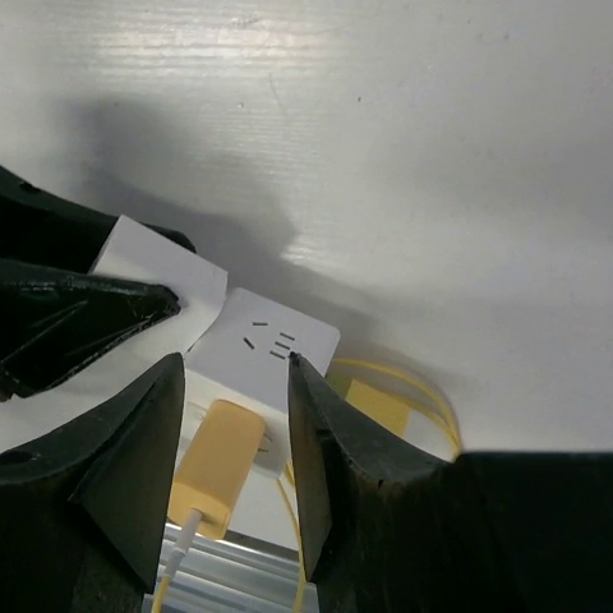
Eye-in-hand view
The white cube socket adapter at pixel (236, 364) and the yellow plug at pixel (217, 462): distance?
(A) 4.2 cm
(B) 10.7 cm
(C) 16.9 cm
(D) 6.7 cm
(A) 4.2 cm
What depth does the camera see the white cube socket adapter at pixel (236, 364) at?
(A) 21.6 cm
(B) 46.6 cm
(A) 21.6 cm
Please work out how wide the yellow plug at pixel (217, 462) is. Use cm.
2.5 cm
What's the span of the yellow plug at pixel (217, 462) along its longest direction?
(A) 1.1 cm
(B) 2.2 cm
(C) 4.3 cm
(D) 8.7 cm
(C) 4.3 cm
